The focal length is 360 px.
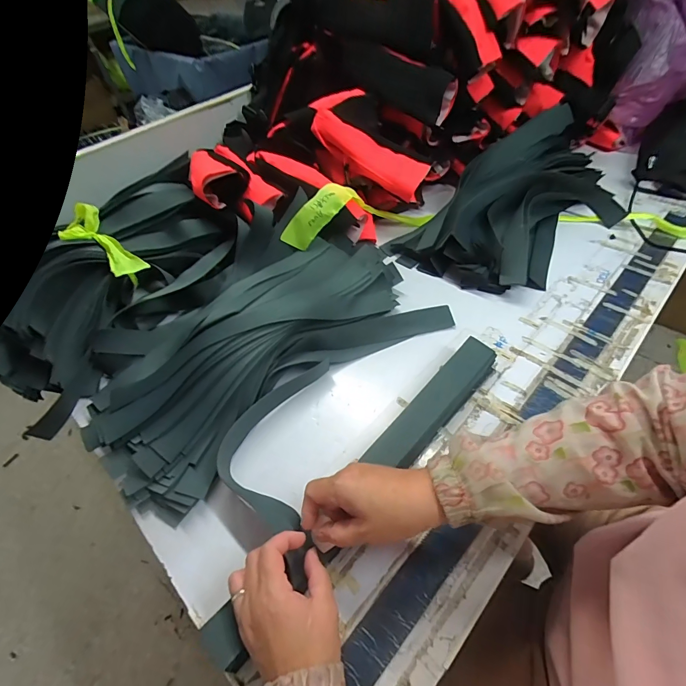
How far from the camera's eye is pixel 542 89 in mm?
711

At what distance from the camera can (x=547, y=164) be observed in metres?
0.72

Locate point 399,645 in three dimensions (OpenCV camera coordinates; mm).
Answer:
(52, 279, 336)

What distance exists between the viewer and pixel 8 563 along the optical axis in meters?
1.06

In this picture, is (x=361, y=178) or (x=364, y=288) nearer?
(x=364, y=288)

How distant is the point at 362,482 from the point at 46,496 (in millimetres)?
1356

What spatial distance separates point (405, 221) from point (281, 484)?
21.55 inches

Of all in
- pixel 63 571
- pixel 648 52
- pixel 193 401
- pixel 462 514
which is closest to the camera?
pixel 462 514

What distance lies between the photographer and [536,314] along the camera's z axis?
1.872ft

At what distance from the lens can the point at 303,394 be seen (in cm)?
52.3

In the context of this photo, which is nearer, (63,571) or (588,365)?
(588,365)

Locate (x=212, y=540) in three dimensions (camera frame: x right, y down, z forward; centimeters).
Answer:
(-14.7, 22.3, 41.2)

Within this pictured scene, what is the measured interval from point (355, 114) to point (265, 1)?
5.800ft

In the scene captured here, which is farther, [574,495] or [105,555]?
[105,555]

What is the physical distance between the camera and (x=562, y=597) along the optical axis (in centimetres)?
38.5

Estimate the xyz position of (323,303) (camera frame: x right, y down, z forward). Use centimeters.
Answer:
(-2.9, -5.8, 53.8)

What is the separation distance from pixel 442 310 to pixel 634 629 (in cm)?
41.4

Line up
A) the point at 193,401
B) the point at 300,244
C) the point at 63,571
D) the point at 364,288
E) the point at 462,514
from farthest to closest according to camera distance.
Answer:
the point at 63,571 > the point at 300,244 > the point at 364,288 > the point at 193,401 > the point at 462,514

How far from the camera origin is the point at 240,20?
6.679 feet

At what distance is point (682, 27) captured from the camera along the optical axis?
70.3 centimetres

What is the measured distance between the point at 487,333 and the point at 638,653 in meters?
0.39

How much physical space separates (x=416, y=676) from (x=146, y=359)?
0.51 m

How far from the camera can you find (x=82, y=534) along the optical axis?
3.632ft
